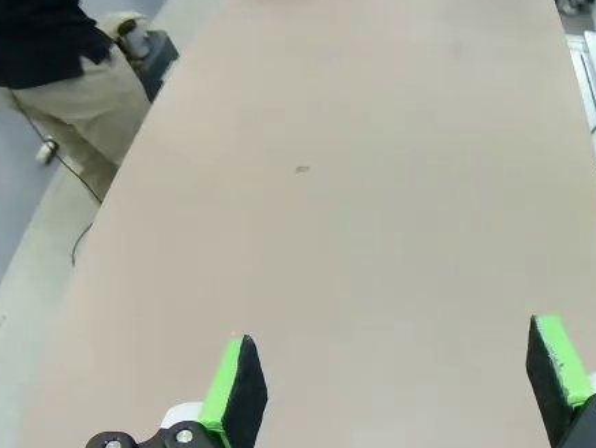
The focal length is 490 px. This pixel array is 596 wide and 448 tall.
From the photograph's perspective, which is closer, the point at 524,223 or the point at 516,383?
the point at 516,383

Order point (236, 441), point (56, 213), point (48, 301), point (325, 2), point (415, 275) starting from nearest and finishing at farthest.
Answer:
point (236, 441) → point (415, 275) → point (325, 2) → point (48, 301) → point (56, 213)

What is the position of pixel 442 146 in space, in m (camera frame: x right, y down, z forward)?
(0.171, -0.091, 0.563)

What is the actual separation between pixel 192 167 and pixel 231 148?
0.175 feet

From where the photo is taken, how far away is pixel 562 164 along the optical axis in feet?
1.726

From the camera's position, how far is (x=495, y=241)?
485 mm

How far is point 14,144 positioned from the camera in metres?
2.056

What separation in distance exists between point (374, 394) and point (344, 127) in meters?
0.325

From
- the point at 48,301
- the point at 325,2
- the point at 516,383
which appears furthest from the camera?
the point at 48,301

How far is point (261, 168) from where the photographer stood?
0.584 metres

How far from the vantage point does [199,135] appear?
2.068ft

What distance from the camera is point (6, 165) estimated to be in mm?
1986

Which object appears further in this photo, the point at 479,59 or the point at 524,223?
the point at 479,59

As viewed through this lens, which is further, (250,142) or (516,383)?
(250,142)

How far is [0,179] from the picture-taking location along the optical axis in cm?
195.0

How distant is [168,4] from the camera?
251.6cm

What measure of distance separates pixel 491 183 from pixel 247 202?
0.277m

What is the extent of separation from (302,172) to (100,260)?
0.846 feet

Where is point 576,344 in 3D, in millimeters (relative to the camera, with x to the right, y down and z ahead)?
(264, 121, 414)

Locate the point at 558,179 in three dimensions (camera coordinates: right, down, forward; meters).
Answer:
(0.301, -0.049, 0.516)

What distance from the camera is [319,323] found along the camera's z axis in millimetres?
470

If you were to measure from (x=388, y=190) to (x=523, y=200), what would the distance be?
153 mm

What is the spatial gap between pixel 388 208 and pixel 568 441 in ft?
1.505
